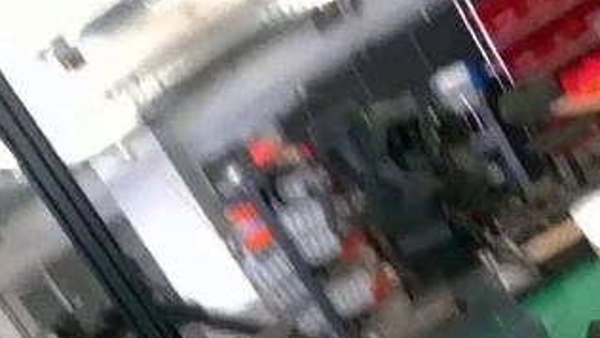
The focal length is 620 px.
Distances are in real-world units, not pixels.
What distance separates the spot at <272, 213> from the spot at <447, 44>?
roughly 75.4 inches
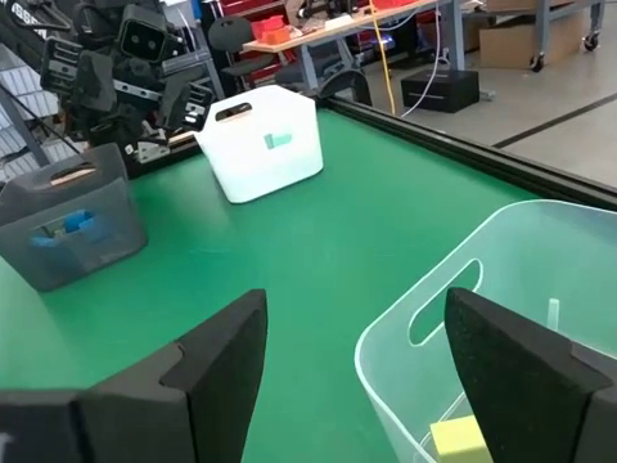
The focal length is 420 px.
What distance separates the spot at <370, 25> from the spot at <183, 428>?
roughly 100.9 inches
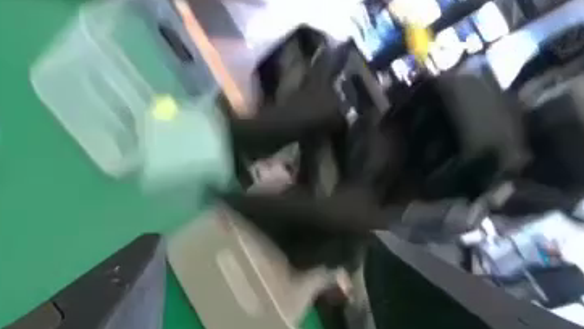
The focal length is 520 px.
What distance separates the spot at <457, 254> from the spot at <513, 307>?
roughly 53.1 inches
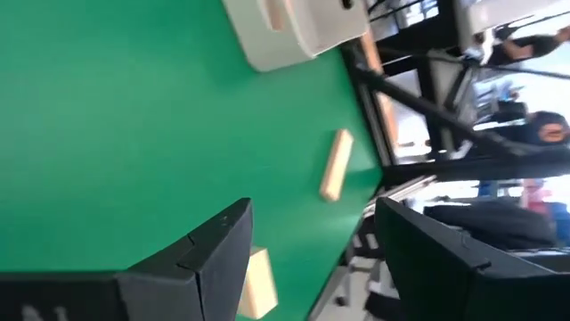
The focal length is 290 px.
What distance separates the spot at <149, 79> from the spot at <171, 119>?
roughly 1.5 inches
